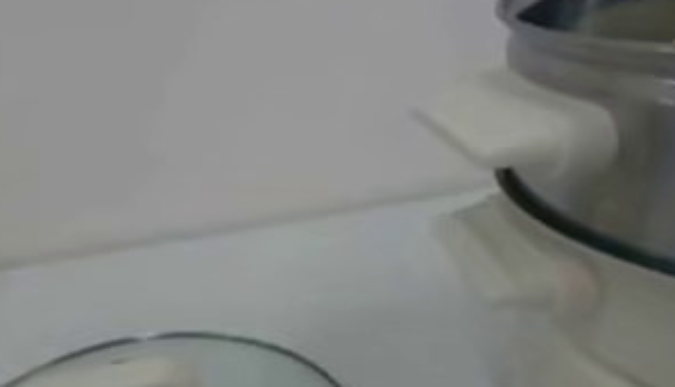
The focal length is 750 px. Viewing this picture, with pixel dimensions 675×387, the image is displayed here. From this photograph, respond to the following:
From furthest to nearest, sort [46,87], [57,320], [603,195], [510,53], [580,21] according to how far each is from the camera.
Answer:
1. [46,87]
2. [57,320]
3. [580,21]
4. [510,53]
5. [603,195]

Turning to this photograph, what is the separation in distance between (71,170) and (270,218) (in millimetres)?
187

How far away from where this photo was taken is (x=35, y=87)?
0.622 metres

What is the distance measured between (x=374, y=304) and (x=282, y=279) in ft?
0.277

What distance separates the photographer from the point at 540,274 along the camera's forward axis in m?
0.298

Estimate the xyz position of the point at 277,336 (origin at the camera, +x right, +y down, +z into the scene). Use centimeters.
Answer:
(-4.2, 9.9, 51.6)

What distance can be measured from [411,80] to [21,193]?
0.360 metres

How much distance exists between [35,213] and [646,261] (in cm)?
54.4

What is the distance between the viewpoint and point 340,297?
55.5cm

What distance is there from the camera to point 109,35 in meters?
0.618

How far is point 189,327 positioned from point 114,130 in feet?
0.681

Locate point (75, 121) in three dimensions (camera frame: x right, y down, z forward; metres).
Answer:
(-0.230, -0.065, 0.637)

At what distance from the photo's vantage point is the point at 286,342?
1.670 feet

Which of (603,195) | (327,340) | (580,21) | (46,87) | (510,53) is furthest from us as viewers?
(46,87)

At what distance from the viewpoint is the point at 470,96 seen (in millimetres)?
314

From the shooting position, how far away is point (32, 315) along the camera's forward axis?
0.573m

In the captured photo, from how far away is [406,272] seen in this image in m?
0.577

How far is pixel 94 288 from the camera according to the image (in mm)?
604

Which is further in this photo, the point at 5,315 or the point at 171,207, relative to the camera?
the point at 171,207

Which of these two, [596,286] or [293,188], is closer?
[596,286]

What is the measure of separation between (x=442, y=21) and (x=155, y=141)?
260 millimetres

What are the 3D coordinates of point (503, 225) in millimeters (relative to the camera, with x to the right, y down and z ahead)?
(68, 14, 335)

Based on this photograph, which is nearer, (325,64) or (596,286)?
(596,286)
